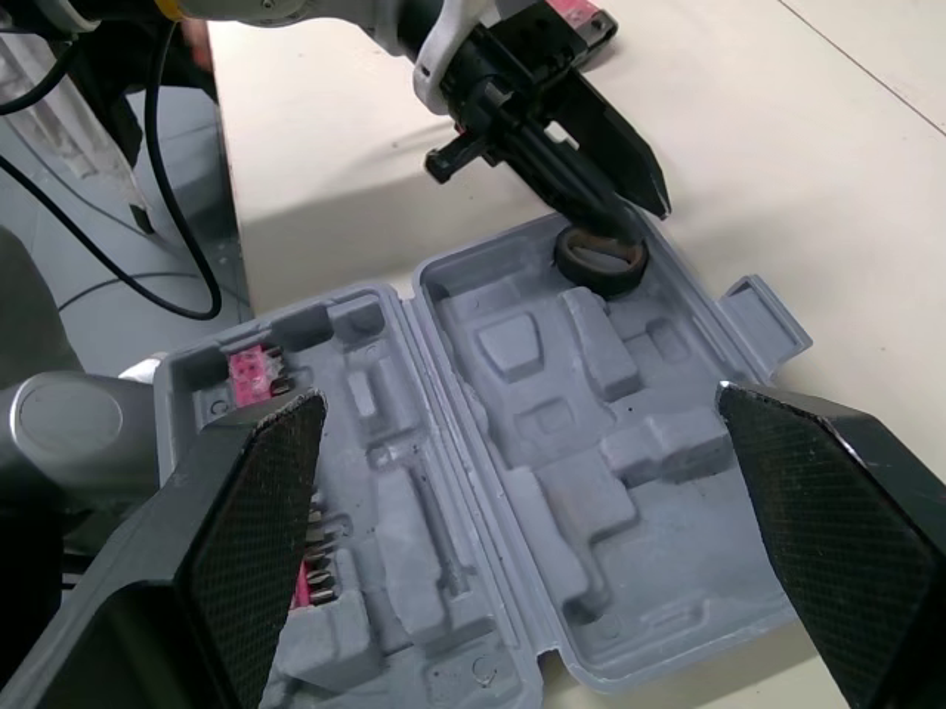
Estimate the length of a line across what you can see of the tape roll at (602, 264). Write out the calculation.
Physical span ≈ 4.3 cm
Endpoints: (554, 253), (642, 274)
Apparent span = √((642 − 554)² + (274 − 253)²) = 90 px
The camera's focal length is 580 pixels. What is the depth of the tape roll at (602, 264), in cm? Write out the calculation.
Distance = focal length × physical span ÷ apparent span = 580 × 4.3 ÷ 90 = 27.7 cm
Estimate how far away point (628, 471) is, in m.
0.231
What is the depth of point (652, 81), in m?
0.367
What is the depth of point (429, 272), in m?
0.283
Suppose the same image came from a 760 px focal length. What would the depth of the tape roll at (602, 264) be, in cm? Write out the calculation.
Distance = focal length × physical span ÷ apparent span = 760 × 4.3 ÷ 90 = 36.3 cm
